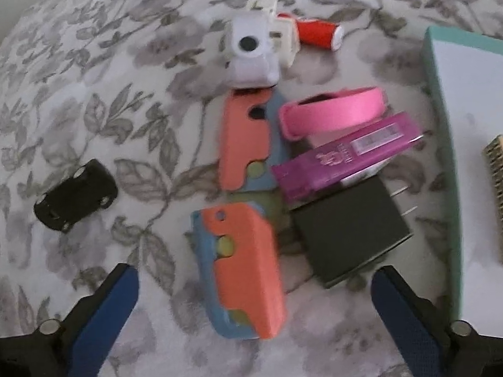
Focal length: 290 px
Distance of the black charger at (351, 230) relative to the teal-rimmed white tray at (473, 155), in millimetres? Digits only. 112
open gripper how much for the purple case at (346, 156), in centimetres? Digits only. 1.9
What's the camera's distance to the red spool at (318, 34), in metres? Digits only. 0.194
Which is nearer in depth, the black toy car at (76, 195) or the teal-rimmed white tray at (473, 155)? teal-rimmed white tray
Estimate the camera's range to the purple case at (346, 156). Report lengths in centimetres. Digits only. 13.5
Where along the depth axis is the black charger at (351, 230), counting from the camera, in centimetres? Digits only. 13.0
